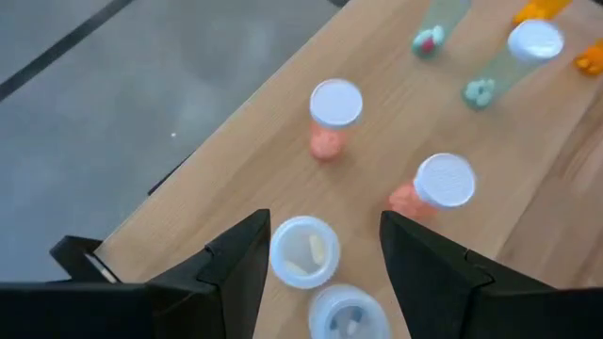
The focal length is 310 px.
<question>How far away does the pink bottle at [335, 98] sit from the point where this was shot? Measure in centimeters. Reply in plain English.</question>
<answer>Estimated at 15.4 centimetres.</answer>
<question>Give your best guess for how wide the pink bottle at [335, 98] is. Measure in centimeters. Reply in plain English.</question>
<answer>Approximately 2.2 centimetres.</answer>
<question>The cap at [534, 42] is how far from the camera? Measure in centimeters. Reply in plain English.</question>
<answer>It's roughly 16.9 centimetres from the lens.</answer>
